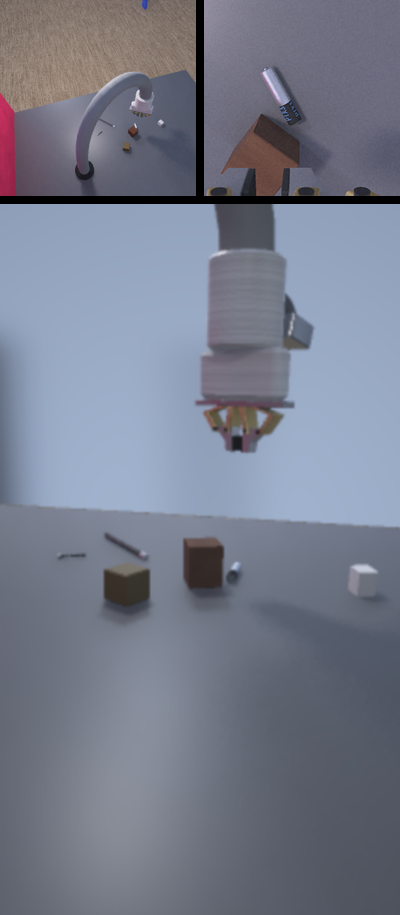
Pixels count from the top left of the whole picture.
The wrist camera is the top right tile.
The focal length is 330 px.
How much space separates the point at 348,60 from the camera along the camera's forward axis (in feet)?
0.782

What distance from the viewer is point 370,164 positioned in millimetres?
256

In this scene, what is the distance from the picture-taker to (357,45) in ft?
0.774

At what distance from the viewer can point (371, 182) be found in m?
0.259

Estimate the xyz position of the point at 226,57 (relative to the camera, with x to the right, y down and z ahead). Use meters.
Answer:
(-0.055, -0.029, 0.238)

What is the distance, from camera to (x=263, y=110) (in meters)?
0.246

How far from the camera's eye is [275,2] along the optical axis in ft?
0.752

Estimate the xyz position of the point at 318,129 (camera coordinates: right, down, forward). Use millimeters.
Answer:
(12, 24, 249)

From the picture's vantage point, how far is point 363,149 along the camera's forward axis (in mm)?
253

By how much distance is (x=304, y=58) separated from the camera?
0.780 feet

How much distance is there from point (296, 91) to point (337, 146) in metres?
0.053

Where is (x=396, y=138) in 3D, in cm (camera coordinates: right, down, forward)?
(7.2, 3.1, 25.1)

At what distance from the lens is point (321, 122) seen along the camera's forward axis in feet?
0.815
